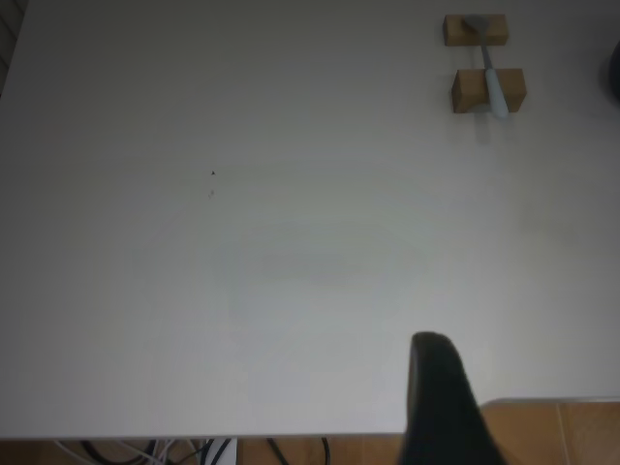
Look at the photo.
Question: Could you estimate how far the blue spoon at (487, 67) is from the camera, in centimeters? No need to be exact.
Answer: 59 centimeters

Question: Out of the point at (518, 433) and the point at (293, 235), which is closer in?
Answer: the point at (293, 235)

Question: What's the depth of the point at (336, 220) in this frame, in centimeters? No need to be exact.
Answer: 53 centimeters

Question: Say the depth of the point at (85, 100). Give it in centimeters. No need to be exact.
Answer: 59 centimeters

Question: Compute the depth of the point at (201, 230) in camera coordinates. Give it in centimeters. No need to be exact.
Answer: 52 centimeters

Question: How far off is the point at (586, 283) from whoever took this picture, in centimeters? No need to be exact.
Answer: 50 centimeters

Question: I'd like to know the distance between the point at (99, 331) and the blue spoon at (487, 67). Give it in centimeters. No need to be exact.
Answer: 43 centimeters

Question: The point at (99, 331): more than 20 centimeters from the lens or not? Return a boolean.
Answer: true

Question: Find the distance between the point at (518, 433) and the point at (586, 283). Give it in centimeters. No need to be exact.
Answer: 73 centimeters

